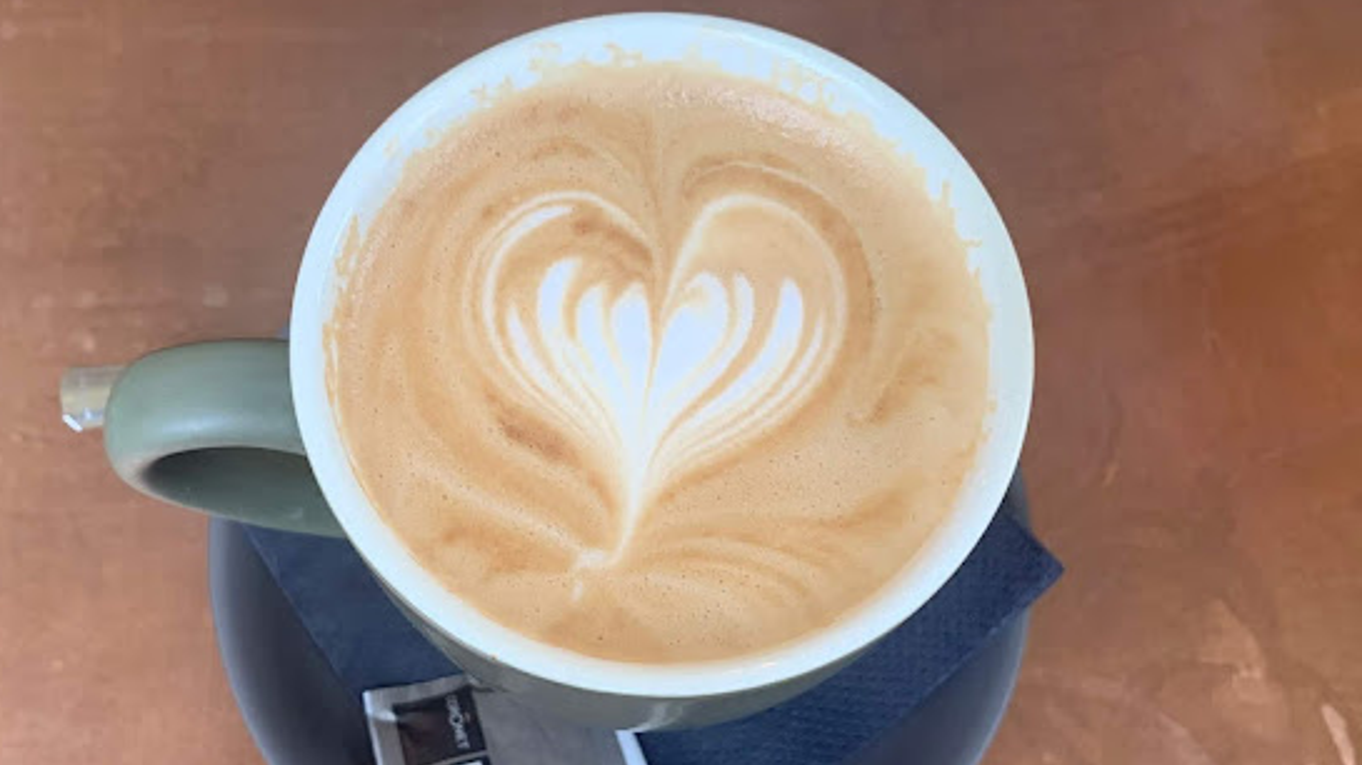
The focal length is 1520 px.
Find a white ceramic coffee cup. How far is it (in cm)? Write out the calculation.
Pixel: (386, 546)
Opposite edges: (131, 478), (1023, 298)
Size in the image = sqrt((1023 - 131)**2 + (478 - 298)**2) = 910 px
True size ~ 13.2 cm
Depth = focal length * true size / size in the image = 1520 * 13.2 / 910 = 22.0 cm
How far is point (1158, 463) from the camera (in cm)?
31.2
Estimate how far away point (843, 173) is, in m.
0.23
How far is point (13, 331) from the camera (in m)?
0.32
